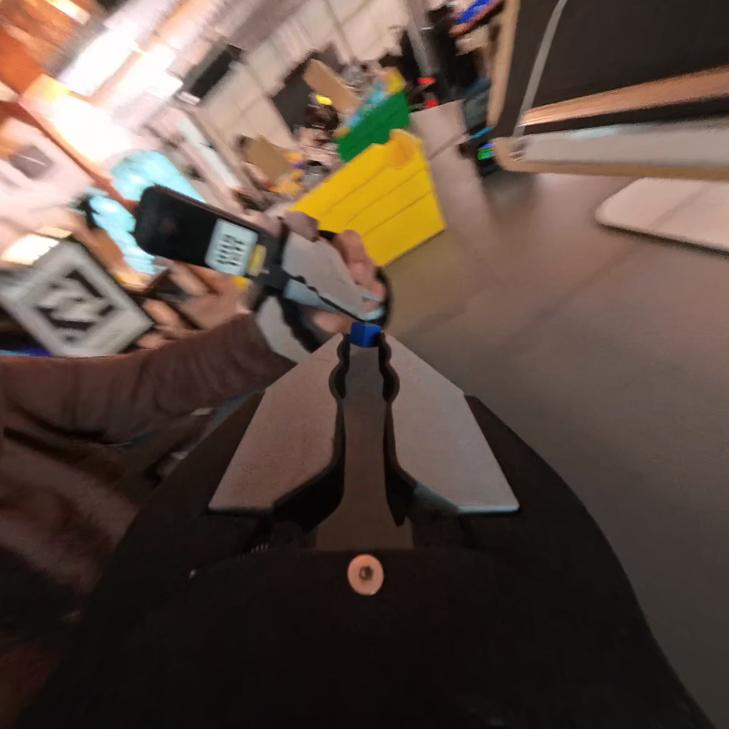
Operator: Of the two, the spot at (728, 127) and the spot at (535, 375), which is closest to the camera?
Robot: The spot at (728, 127)
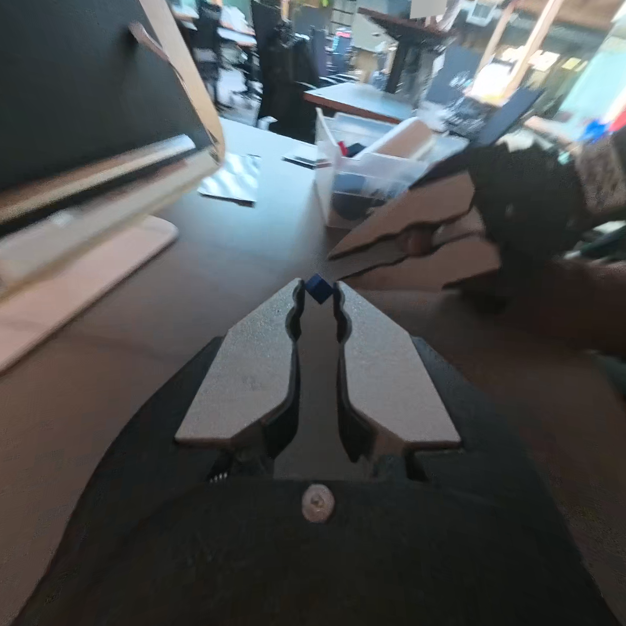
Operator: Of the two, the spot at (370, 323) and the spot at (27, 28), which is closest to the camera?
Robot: The spot at (370, 323)
